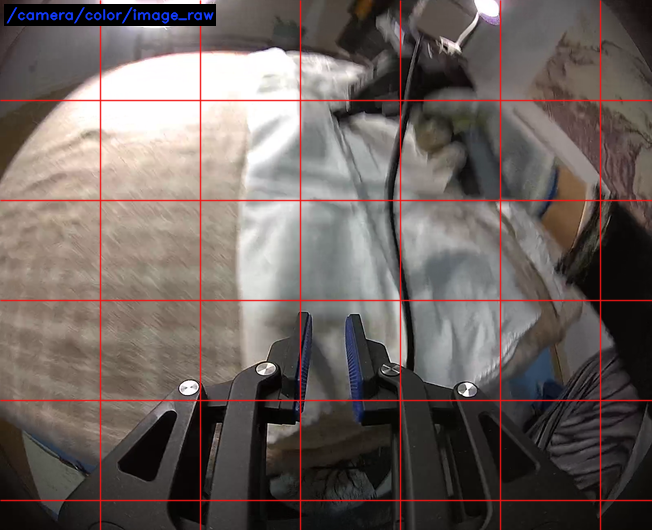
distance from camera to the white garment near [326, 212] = 6.7 inches
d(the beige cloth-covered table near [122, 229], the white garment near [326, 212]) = 5.9 inches
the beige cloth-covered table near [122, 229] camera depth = 5.3 inches
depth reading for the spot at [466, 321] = 7.1 inches
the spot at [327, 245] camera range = 6.1 inches
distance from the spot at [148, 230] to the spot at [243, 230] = 2.8 inches
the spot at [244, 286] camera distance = 5.2 inches
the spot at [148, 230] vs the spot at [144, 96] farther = The spot at [144, 96]
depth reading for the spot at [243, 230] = 5.9 inches
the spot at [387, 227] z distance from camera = 7.8 inches
